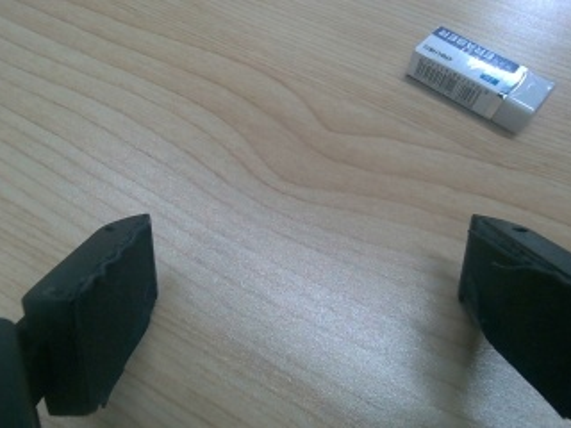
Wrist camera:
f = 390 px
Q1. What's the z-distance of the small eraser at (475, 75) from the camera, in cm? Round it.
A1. 12 centimetres, roughly.

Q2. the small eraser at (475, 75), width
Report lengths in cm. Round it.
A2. roughly 2 centimetres

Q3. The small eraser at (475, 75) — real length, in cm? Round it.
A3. Somewhere around 4 centimetres.

